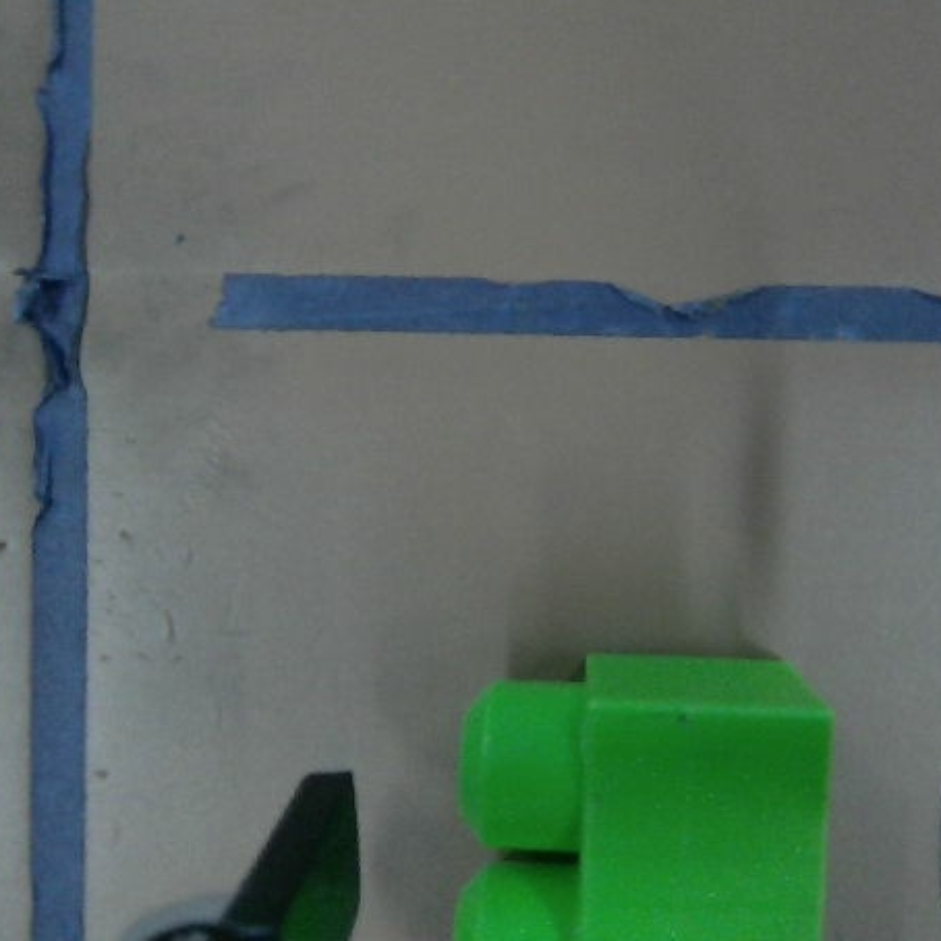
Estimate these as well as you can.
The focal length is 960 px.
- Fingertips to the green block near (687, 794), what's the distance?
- 1.6 centimeters
